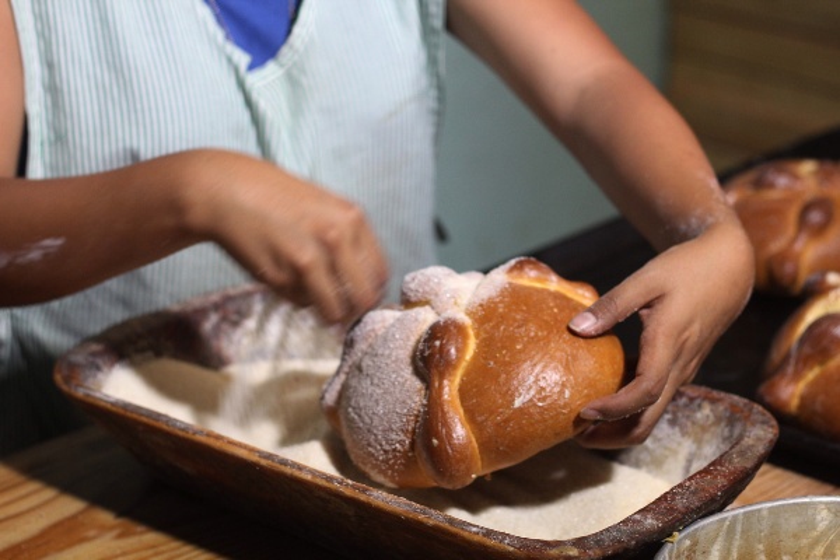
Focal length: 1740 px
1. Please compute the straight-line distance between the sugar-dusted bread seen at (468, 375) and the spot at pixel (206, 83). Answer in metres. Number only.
0.38
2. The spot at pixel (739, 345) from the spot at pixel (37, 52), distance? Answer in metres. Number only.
0.52
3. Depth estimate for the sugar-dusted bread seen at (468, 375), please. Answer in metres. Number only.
0.94
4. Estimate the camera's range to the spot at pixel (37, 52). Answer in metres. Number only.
1.17
